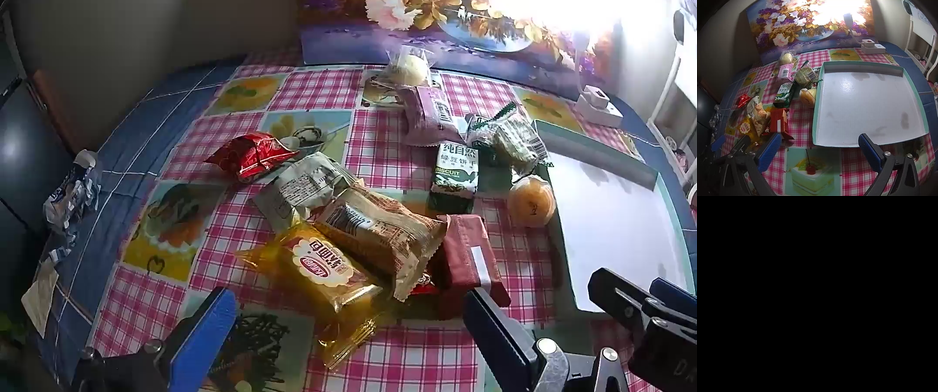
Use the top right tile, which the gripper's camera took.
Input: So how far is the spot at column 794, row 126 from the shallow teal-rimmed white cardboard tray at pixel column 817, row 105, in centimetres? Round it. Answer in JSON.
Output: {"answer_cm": 7}
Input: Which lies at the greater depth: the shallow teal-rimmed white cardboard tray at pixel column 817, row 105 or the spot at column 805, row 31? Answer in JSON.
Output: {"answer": "spot at column 805, row 31"}
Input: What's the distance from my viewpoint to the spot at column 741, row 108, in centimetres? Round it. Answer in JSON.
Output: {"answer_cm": 29}
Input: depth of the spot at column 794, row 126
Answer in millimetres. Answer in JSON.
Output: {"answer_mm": 207}
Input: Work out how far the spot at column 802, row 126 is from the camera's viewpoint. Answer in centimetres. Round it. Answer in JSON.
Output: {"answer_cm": 21}
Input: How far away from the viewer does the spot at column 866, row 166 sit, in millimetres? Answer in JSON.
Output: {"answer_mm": 133}
